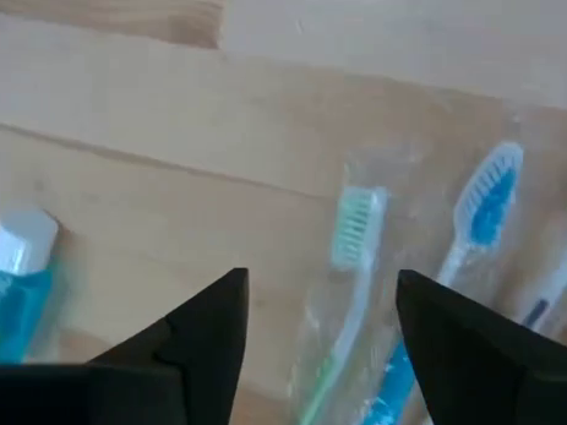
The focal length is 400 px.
d_depth(pixel (446, 116), pixel (480, 306)): 4.5 cm
farther one between pixel (230, 96) and pixel (15, 245): pixel (15, 245)
viewer distance to pixel (42, 239): 17.3 cm
